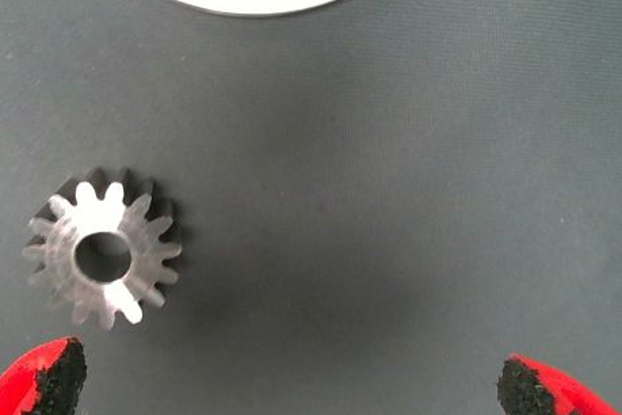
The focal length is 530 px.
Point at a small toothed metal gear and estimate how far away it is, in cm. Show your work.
Pixel: (95, 214)
Edge pixels: (49, 202), (163, 303)
Size in the image = sqrt((163 - 49)^2 + (303 - 202)^2) = 152 px
Real size: about 4.0 cm
Distance = focal length * real size / size in the image = 530 * 4.0 / 152 = 13.9 cm
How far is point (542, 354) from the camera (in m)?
0.196
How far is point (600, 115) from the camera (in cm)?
17.2
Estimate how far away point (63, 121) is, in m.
0.152
